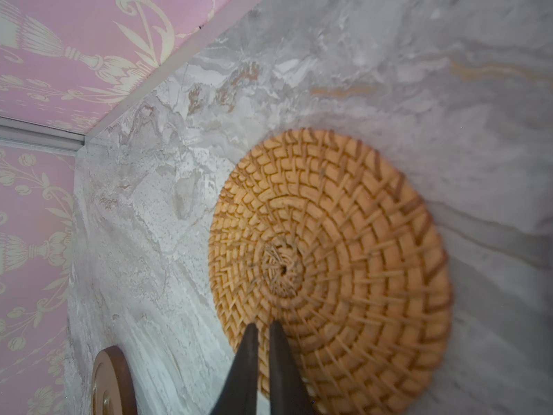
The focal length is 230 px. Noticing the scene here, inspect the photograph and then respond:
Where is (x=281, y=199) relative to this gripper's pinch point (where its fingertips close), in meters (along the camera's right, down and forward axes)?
(0.009, -0.052, 0.004)

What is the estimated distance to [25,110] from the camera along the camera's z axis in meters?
0.35

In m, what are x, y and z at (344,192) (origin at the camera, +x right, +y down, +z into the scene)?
(0.023, -0.005, 0.081)

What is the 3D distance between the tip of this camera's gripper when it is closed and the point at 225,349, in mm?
46

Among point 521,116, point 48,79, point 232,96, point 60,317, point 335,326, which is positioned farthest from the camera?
point 60,317

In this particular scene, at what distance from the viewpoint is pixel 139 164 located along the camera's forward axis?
216 mm

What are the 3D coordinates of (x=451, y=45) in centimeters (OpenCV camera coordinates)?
(5.0, -4.4, 7.0)

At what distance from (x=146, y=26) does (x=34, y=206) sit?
45.9 centimetres

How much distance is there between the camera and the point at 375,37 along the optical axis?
8.3 centimetres

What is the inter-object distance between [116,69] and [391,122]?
0.29m

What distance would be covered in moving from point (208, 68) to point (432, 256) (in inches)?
6.06

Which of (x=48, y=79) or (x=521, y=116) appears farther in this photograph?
(x=48, y=79)

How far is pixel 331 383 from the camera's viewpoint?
8.4 centimetres

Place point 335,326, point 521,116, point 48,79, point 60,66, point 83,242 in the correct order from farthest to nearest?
1. point 83,242
2. point 48,79
3. point 60,66
4. point 335,326
5. point 521,116

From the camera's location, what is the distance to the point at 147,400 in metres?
0.19

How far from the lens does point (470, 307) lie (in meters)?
0.07

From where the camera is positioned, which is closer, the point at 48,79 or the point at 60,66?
the point at 60,66

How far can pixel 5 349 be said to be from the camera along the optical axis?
40.0 centimetres

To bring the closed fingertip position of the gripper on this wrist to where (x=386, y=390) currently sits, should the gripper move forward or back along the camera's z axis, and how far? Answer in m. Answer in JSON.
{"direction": "back", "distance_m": 0.022}

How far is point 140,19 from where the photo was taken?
7.01 inches

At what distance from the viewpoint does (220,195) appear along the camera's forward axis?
124mm

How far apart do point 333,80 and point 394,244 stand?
0.06m

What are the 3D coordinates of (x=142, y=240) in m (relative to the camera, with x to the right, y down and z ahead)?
(-0.122, 0.028, 0.206)

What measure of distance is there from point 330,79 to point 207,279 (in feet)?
0.39

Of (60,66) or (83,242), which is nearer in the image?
(60,66)

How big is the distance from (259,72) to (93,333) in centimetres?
37.1

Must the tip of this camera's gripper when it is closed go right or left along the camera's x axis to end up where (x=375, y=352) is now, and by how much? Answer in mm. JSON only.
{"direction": "right", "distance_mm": 37}
